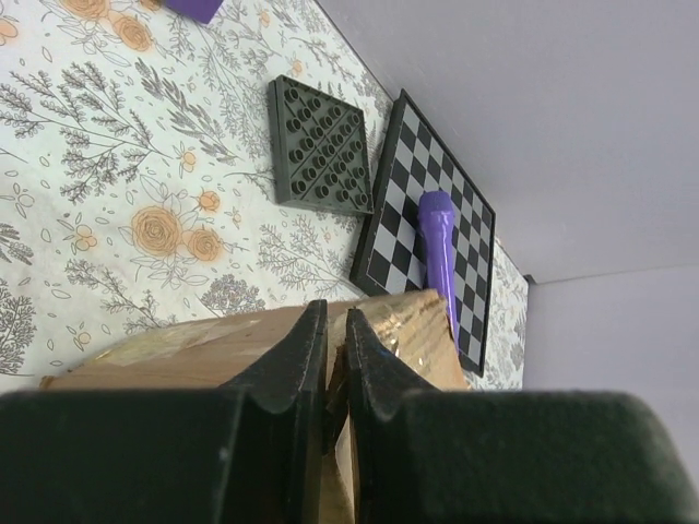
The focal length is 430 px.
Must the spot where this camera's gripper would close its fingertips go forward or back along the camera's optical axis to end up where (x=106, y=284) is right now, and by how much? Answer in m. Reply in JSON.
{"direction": "forward", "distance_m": 0.145}

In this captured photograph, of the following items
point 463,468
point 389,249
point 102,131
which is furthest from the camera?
point 389,249

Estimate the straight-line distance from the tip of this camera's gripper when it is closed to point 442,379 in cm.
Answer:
6.9

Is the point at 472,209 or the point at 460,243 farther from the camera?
the point at 472,209

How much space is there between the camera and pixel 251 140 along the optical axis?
411 millimetres

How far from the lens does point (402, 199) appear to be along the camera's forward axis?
1.827 ft

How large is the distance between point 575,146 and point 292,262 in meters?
0.493

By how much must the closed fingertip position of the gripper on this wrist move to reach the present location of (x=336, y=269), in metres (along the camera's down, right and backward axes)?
(-0.015, -0.003, -0.324)

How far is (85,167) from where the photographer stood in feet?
0.970

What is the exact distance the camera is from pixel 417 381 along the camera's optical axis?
0.085m

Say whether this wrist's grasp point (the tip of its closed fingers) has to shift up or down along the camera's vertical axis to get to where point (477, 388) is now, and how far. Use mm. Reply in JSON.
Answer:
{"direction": "down", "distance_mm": 176}

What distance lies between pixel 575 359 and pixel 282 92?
2.441 ft

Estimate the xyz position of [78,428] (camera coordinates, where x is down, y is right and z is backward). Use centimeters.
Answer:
(1.2, -2.0, -3.2)

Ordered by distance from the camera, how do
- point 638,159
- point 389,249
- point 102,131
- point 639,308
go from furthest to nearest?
point 639,308, point 638,159, point 389,249, point 102,131

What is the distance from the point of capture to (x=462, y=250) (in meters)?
0.662

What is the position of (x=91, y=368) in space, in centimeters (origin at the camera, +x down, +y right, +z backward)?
(6.5, -15.7, -26.7)

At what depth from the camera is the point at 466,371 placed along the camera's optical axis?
0.661 meters

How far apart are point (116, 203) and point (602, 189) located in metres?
0.716

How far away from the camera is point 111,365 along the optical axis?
0.864ft

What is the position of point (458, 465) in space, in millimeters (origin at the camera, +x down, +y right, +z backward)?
(15, 9, -32)

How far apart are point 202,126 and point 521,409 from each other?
388 mm

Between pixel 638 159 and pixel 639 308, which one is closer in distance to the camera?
pixel 638 159

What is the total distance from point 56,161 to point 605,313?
3.013ft

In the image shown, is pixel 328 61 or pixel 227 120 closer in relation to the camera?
pixel 227 120

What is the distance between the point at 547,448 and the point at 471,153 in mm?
729

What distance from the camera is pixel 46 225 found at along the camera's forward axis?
273mm

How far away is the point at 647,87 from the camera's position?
0.543m
